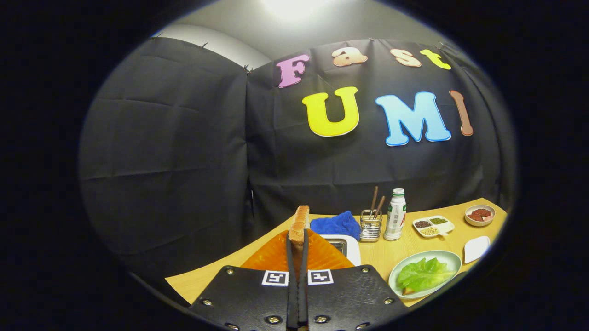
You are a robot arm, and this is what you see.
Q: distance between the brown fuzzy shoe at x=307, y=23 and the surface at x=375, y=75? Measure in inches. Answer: I don't see the brown fuzzy shoe anywhere in the frame.
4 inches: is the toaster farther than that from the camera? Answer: yes
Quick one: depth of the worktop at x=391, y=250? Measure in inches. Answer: roughly 13.1 inches
